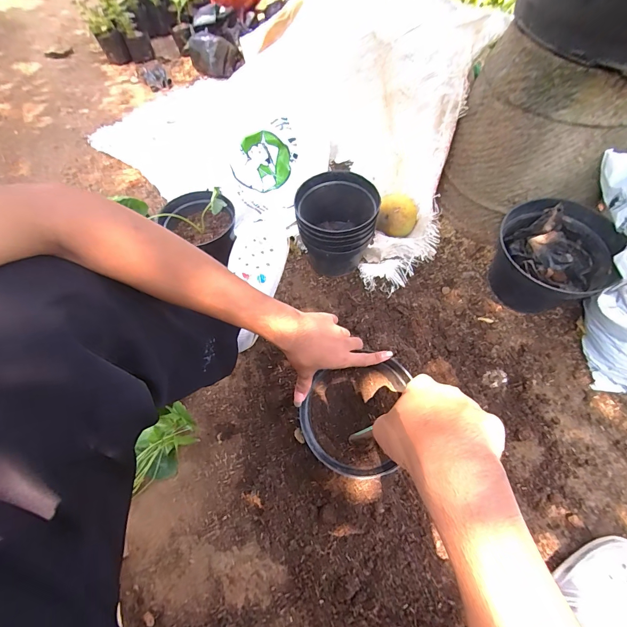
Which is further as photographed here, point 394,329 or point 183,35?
point 183,35

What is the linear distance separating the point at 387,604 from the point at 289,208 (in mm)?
869

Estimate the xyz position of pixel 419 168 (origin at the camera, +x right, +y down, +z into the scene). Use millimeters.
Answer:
(280, -382, 885)

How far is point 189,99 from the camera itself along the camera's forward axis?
1300 millimetres

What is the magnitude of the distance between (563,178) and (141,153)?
4.089 ft

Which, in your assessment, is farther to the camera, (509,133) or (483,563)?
(509,133)

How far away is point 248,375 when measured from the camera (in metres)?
0.71

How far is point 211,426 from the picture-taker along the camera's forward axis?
2.144ft

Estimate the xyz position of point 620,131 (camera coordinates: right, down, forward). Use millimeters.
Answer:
(569, -337, 621)

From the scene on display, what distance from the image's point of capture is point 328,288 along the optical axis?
2.688 feet

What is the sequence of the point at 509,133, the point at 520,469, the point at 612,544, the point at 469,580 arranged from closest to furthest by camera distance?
the point at 469,580 < the point at 612,544 < the point at 520,469 < the point at 509,133

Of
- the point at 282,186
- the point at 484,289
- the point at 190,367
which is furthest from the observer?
the point at 282,186

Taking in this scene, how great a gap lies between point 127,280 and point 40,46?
183.9 centimetres

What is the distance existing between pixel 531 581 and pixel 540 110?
0.76 m

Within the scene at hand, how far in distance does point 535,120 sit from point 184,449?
91.2 cm

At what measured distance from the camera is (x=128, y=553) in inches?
21.56

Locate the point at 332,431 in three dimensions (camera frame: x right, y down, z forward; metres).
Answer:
(0.029, 0.184, 0.527)

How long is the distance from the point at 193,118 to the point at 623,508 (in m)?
1.60

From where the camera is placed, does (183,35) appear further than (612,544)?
Yes

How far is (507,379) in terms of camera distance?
2.261ft

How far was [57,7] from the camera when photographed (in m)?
1.57

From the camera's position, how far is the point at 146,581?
528mm

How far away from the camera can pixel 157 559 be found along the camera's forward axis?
54.4 centimetres
